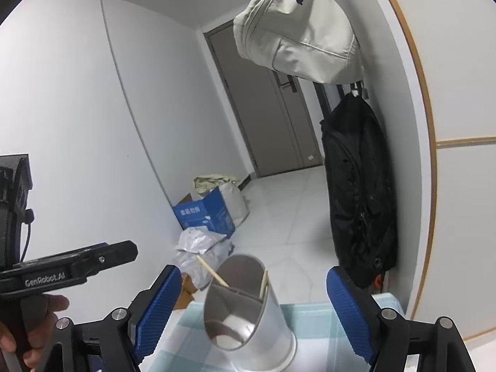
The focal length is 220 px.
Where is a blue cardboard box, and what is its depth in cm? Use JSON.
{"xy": [208, 211], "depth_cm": 145.0}
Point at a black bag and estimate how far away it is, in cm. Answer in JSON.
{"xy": [357, 161], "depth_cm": 37.1}
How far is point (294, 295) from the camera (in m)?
0.95
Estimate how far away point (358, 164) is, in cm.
37.2
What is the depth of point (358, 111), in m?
0.38
